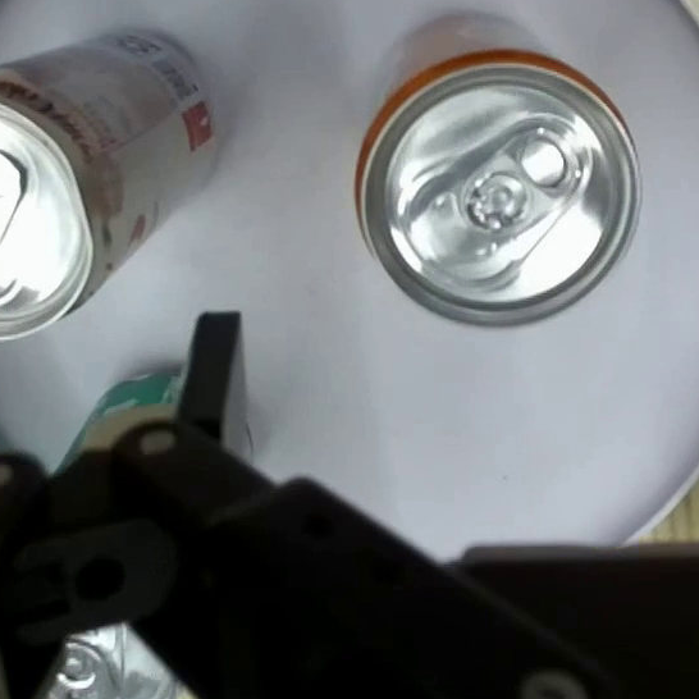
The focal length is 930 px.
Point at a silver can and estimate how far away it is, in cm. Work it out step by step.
Location: (40, 158)
Endpoints: (0, 67), (79, 304)
Size in pixels = √((79 − 0)² + (304 − 67)²) = 250 px
Actual size ≈ 5.3 cm
Depth = focal length × actual size ÷ size in pixels = 930 × 5.3 ÷ 250 = 19.7 cm
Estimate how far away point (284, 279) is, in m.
0.305
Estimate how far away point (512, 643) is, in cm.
7.3
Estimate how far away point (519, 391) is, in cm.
30.9
